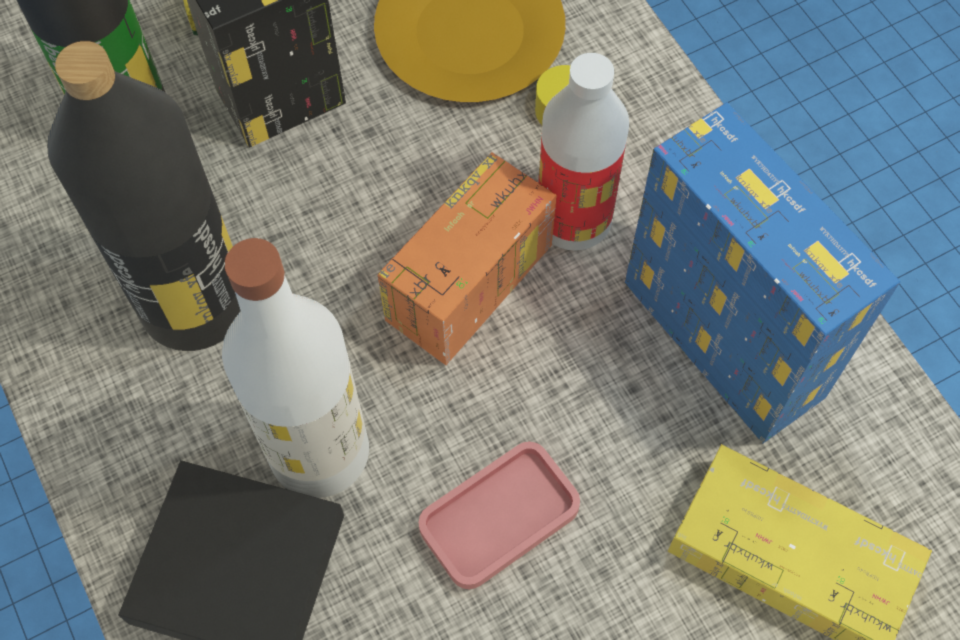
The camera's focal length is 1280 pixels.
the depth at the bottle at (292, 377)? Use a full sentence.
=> Measured from the camera, the bottle at (292, 377) is 30.1 inches away.
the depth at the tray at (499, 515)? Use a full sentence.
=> Measured from the camera, the tray at (499, 515) is 36.9 inches away.
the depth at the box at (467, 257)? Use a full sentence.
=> Measured from the camera, the box at (467, 257) is 37.0 inches away.
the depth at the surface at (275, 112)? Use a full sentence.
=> Measured from the camera, the surface at (275, 112) is 41.6 inches away.
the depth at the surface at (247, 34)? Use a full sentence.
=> Measured from the camera, the surface at (247, 34) is 37.8 inches away.
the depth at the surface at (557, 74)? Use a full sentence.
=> Measured from the camera, the surface at (557, 74) is 42.1 inches away.
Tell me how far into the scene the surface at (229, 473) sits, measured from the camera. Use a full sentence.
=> The picture puts the surface at (229, 473) at a depth of 37.6 inches.
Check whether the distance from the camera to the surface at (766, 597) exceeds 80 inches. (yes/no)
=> no
